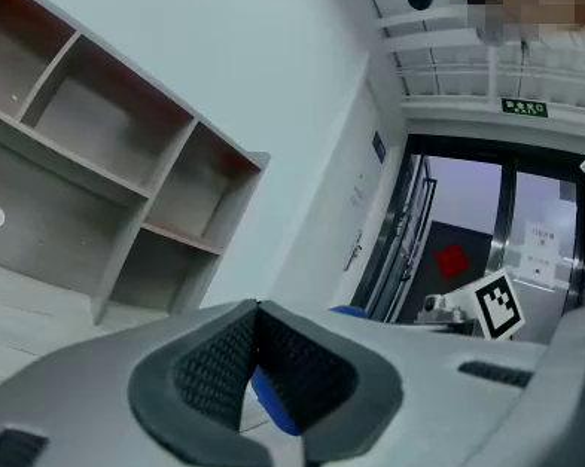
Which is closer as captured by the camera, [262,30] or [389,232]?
[262,30]

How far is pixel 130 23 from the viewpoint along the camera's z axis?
0.325 meters

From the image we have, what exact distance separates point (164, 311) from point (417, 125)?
2.622 meters

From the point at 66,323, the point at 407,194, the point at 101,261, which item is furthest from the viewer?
the point at 407,194

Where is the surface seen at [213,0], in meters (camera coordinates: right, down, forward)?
(-0.224, -0.730, 0.451)

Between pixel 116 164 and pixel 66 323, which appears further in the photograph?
pixel 116 164

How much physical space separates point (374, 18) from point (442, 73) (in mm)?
752

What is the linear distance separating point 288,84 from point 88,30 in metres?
0.721

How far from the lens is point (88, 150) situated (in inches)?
14.92

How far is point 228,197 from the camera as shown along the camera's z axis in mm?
689

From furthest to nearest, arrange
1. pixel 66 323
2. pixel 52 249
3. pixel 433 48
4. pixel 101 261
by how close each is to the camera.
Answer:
pixel 433 48 > pixel 101 261 > pixel 52 249 > pixel 66 323

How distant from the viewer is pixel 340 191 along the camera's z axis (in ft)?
4.496

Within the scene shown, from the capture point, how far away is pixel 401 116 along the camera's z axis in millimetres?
1905

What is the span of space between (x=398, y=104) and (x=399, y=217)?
1.074m

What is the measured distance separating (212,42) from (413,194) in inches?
92.11

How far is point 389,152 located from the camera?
6.106ft

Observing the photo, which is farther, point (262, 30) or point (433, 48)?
point (433, 48)

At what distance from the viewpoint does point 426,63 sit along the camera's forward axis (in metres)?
1.476

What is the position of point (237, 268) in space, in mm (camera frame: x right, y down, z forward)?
(-213, 141, 871)

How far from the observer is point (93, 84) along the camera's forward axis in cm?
32.7

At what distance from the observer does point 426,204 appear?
8.564ft

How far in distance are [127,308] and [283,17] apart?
1.198 metres

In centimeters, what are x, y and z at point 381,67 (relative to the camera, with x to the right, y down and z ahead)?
(72.4, -121.6, 139.7)
